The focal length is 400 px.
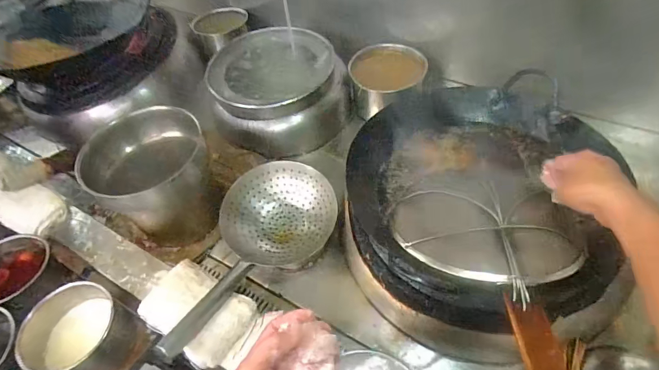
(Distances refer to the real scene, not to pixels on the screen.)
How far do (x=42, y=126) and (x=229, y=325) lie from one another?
0.831 meters

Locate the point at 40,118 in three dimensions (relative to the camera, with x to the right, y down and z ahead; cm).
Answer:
(-76.5, -17.6, 105.4)

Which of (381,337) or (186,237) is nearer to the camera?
(381,337)

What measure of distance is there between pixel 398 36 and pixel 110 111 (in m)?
0.796

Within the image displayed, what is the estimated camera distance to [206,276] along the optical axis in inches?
27.57

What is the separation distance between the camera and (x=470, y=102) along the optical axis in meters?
0.766

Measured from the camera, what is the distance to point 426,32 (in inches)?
39.81

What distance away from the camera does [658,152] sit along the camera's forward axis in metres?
0.862

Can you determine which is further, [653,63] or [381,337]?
[653,63]

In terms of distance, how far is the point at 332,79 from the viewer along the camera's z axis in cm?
94.7

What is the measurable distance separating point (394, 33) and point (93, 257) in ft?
2.835

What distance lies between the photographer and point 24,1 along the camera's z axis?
4.711 feet

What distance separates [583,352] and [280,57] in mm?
838

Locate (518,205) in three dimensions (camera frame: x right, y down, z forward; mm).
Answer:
(268, 29, 562)

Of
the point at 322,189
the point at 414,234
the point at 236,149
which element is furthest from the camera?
the point at 236,149

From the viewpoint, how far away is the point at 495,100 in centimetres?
75.9

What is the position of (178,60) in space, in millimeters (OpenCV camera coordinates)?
(-439, -362, 1158)

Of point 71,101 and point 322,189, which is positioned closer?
point 322,189

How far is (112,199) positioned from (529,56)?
0.937 m

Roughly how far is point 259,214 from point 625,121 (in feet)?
2.717

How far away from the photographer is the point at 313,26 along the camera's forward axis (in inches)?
51.83

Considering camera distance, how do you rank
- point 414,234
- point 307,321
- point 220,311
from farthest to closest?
point 220,311, point 414,234, point 307,321

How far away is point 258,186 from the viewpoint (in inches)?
32.57
